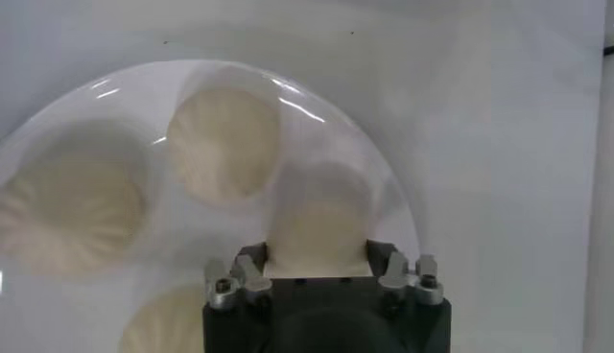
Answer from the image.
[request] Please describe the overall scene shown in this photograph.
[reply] The photograph looks down on a white, glossy plate holding several round, cream-coloured items that resemble steamed buns, some with pleated surfaces. A black gripper with metallic fittings extends from the bottom edge, with its jaws on either side of one of the items. The surrounding surface is white and largely empty.
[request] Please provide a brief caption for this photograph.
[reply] Robot gripper over bun-like items on a plate
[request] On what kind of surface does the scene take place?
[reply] The scene takes place on a plain white surface, such as a tabletop.
[request] Let me know the depth of the point @ (224, 144). Reply in plain English.
[reply] The camera is separated from the point @ (224, 144) by 217 mm.
